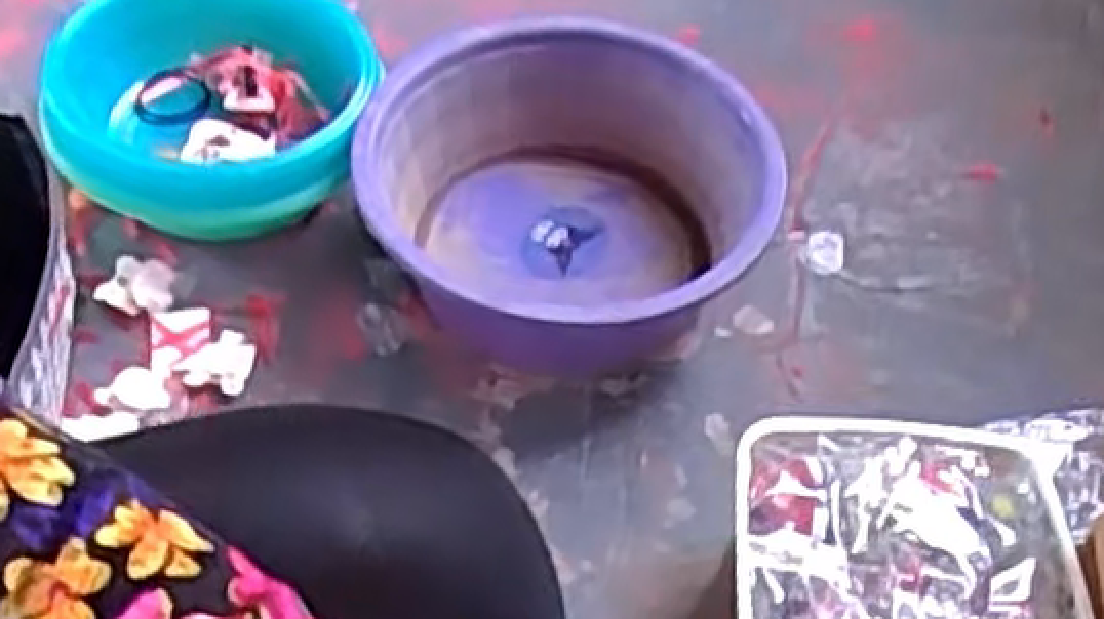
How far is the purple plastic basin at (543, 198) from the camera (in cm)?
99.6
